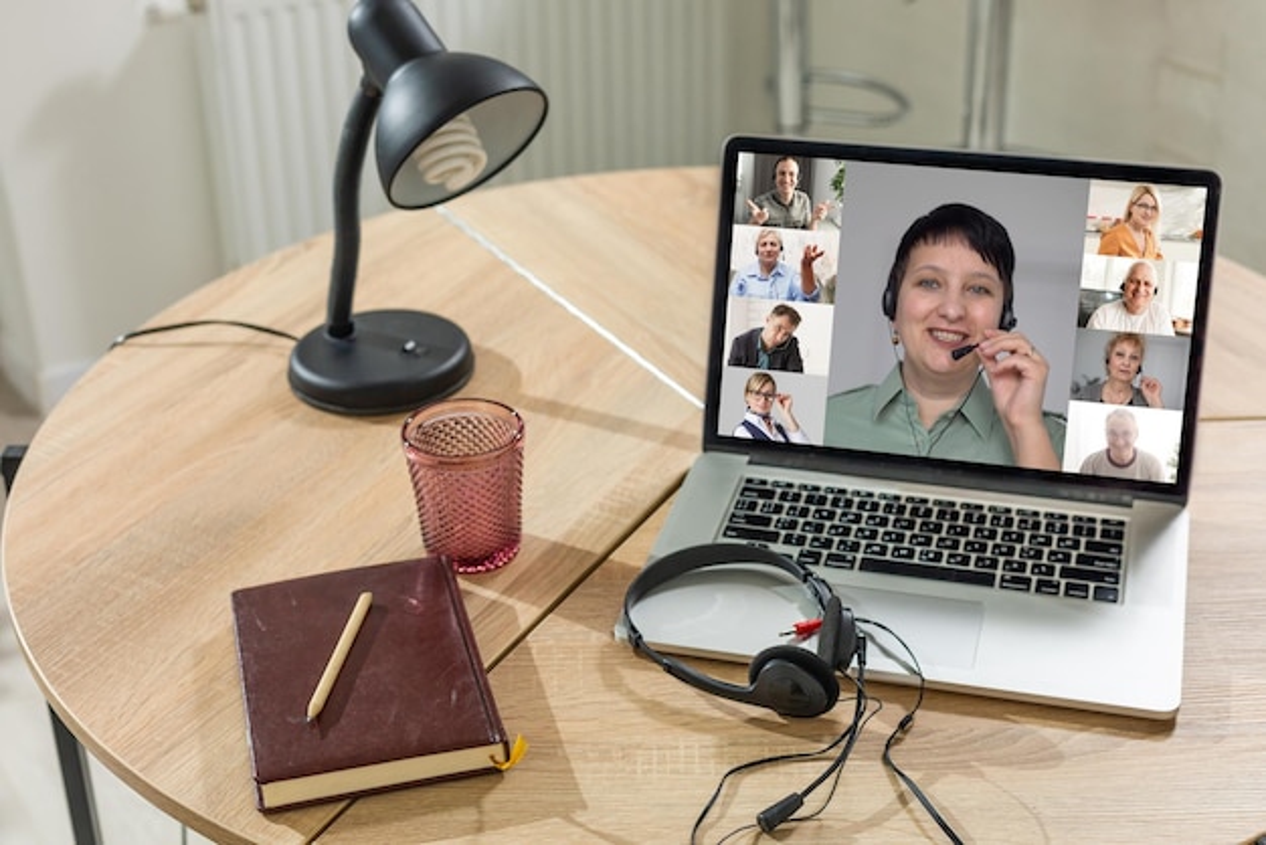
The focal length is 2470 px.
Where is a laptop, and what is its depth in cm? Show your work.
Location: (955, 472)
Edges: (927, 152), (983, 694)
Span in pixels = sqrt((983 - 927)^2 + (694 - 152)^2) = 545 px
True span ≈ 36.9 cm
Depth = focal length * true span / span in pixels = 2470 * 36.9 / 545 = 167.2 cm
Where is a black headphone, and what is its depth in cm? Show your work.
Location: (773, 664)
Edges: (638, 575), (838, 680)
Span in pixels = sqrt((838 - 638)^2 + (680 - 575)^2) = 226 px
True span ≈ 13.8 cm
Depth = focal length * true span / span in pixels = 2470 * 13.8 / 226 = 150.8 cm
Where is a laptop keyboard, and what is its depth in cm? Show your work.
Location: (933, 538)
Edges: (731, 510), (1123, 558)
Span in pixels = sqrt((1123 - 731)^2 + (558 - 510)^2) = 395 px
True span ≈ 26.6 cm
Depth = focal length * true span / span in pixels = 2470 * 26.6 / 395 = 166.3 cm
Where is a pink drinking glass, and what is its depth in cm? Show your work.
Location: (468, 480)
Edges: (456, 399), (480, 571)
Span in pixels = sqrt((480 - 456)^2 + (571 - 399)^2) = 174 px
True span ≈ 11.7 cm
Depth = focal length * true span / span in pixels = 2470 * 11.7 / 174 = 166.1 cm
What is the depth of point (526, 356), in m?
1.967
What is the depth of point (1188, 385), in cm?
165.3
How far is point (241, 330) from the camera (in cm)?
202.7
